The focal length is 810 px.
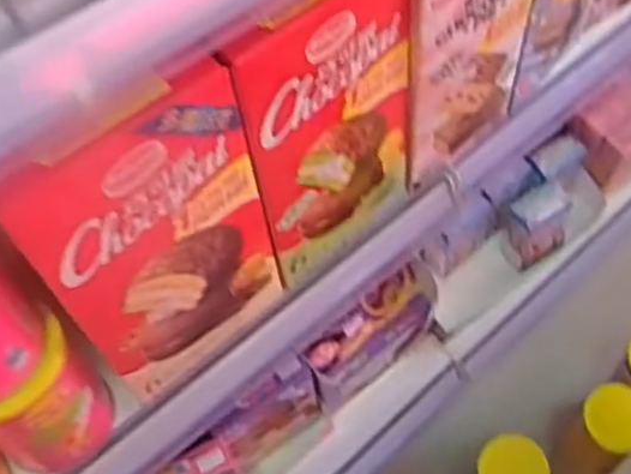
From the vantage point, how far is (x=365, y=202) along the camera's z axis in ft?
1.857

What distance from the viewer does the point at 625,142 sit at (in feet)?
2.950

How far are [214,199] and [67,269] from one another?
8.2 centimetres

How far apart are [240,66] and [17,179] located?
108 millimetres

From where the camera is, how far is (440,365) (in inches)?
36.18

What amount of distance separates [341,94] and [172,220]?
115 mm

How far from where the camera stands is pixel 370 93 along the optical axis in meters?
0.474

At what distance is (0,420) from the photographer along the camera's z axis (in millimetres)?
459

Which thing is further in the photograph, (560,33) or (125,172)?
(560,33)

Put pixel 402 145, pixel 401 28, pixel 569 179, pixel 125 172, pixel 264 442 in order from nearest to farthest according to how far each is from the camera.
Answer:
pixel 125 172, pixel 401 28, pixel 402 145, pixel 264 442, pixel 569 179

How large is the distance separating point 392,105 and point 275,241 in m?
0.115

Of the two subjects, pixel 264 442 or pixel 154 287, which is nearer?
pixel 154 287

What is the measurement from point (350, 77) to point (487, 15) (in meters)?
0.104

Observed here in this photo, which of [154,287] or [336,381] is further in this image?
[336,381]

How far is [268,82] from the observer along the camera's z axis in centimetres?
40.3

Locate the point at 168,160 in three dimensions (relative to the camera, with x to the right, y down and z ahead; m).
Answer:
(-0.068, -0.037, 0.388)

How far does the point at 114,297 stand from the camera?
1.430 feet

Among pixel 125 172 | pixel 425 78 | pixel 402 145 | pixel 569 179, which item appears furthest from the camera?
pixel 569 179

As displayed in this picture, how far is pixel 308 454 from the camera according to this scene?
2.915ft

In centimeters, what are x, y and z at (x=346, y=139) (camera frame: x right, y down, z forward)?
(1.9, -6.0, 49.1)

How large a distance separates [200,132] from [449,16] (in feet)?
0.546

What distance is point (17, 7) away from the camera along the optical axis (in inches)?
10.93

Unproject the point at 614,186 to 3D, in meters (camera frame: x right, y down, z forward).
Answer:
(0.369, -0.061, 0.962)
